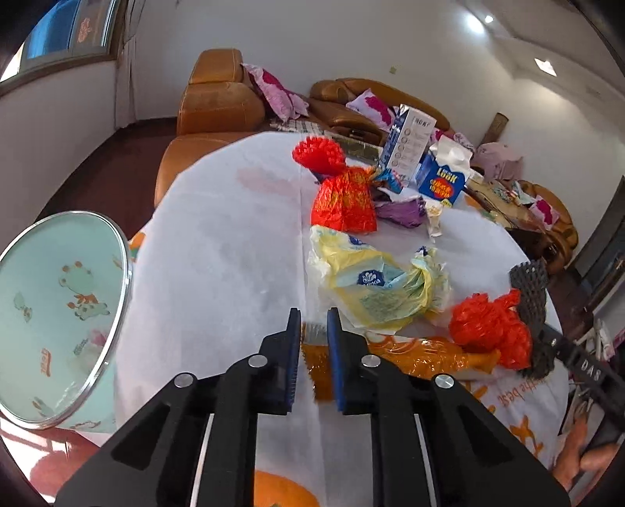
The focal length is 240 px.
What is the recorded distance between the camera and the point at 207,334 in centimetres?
11.7

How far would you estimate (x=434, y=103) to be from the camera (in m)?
2.54

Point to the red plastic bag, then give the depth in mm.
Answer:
[488, 328], 127 mm

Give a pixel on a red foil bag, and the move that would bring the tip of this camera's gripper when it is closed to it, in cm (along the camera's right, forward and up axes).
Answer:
(344,202), offset (2.7, 7.1, 8.0)

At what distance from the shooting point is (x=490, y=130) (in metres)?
3.07

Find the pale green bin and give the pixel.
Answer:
(59,312)

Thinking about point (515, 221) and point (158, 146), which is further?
point (158, 146)

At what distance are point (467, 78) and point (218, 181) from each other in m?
4.04

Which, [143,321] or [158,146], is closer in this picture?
[143,321]

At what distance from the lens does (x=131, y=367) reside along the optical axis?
0.09 metres

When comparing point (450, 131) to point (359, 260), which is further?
point (450, 131)

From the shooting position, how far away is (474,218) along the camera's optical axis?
37.1 cm

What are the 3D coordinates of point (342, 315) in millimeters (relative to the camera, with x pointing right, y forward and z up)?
(19, 149, -37)

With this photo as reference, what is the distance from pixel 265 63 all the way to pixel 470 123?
3.21 m

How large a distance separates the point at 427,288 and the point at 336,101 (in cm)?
243.7

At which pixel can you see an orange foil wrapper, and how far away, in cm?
[423,357], 12.0 cm

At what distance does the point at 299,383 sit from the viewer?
11.1cm

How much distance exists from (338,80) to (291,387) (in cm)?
280.7

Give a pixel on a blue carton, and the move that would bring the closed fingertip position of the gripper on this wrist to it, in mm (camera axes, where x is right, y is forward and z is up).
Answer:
[443, 181], offset (226, 227, 164)

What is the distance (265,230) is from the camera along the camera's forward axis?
19.7 cm

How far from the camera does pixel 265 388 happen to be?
2.62 inches

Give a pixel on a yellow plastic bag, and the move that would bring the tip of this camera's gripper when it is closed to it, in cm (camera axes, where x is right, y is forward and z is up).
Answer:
(375, 289), offset (3.7, 0.8, 1.5)

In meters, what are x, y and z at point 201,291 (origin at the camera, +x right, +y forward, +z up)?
(-0.068, 0.135, -0.022)
